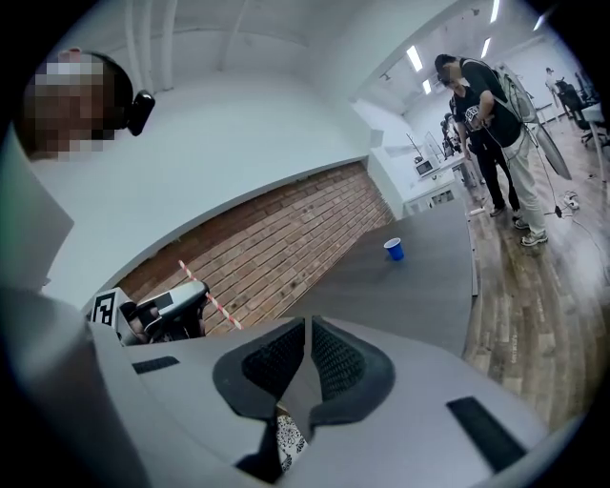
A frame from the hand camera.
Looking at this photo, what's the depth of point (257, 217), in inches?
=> Looks like 35.6 in.
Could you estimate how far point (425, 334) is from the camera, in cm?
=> 25.5 cm, roughly.
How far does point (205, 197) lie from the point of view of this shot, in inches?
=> Roughly 25.7 in from the viewpoint.
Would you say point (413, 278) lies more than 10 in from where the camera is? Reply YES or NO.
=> YES
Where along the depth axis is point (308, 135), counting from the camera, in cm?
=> The depth is 111.8 cm.
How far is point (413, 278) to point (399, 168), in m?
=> It comes to 2.969 m.
